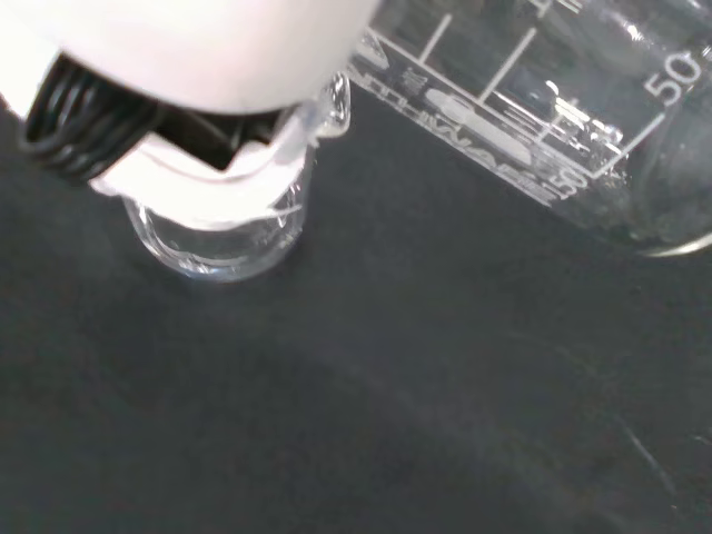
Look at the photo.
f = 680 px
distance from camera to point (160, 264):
24.9 cm
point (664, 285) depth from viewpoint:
28.0 cm
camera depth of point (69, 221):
24.9 cm
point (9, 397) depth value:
22.3 cm
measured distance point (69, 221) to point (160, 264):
3.6 cm
